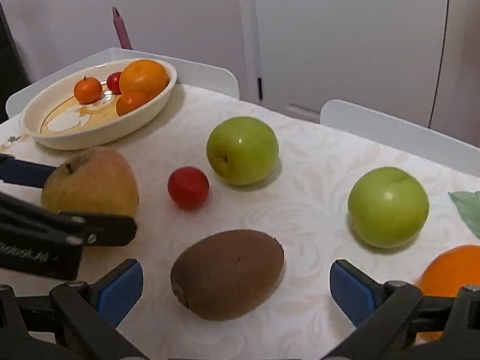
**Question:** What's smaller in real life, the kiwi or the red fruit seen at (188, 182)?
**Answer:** the red fruit

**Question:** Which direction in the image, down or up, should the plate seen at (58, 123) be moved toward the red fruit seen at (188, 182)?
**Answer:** down

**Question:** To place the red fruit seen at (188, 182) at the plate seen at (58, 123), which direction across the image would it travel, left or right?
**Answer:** left

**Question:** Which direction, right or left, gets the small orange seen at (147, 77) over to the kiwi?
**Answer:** right

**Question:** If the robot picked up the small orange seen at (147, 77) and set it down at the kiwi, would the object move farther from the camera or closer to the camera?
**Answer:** closer

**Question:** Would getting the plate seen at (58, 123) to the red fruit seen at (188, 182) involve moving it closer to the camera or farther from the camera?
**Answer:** closer

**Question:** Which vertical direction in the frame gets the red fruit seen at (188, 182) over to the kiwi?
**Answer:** down

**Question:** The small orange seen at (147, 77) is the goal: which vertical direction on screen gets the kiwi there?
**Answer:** up

